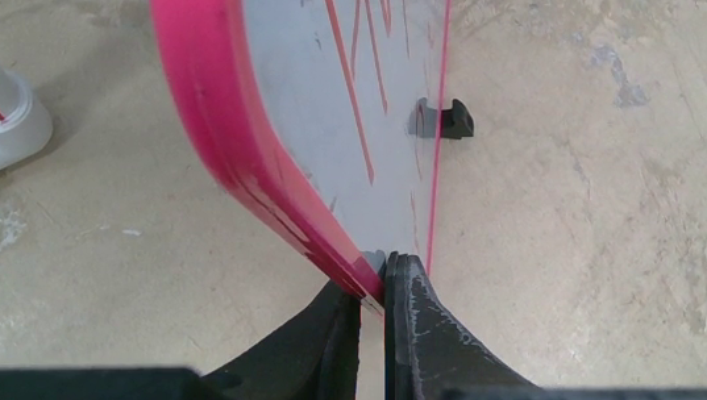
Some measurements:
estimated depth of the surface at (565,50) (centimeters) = 40.5
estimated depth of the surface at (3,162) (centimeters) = 30.1
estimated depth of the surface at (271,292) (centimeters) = 32.1
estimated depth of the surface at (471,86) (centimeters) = 38.1
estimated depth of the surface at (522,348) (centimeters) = 33.7
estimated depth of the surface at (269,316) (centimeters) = 31.8
